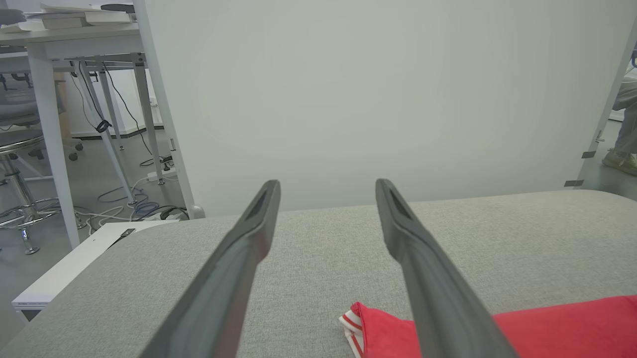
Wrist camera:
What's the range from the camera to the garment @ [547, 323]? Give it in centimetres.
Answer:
22.9 centimetres.
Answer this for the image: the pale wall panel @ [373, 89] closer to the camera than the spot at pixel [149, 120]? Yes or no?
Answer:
Yes.
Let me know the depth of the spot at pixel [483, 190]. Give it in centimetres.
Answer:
72.6 centimetres.
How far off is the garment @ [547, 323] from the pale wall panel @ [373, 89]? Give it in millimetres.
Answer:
531 millimetres.
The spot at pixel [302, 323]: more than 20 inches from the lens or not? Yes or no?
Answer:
No.
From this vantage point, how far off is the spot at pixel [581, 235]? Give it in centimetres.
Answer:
36.7 centimetres.
